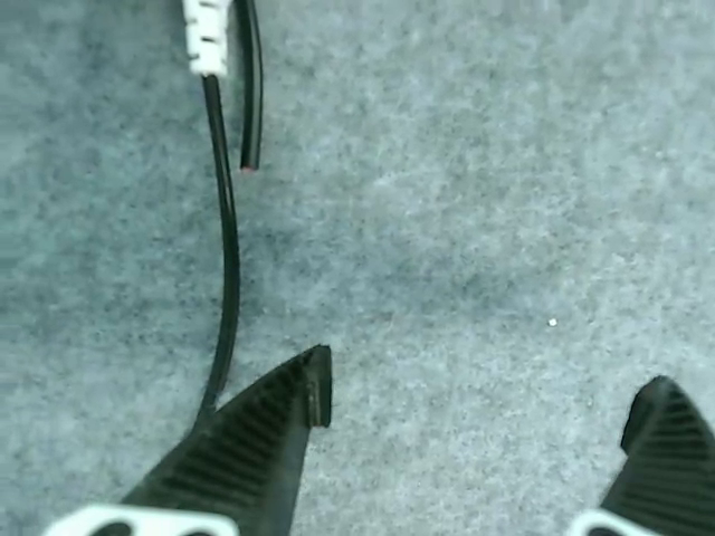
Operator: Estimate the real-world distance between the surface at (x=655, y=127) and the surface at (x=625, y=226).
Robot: 26 mm or so.
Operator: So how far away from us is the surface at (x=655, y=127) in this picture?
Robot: About 133 mm.
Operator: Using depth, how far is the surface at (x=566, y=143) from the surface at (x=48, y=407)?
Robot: Close to 158 mm.
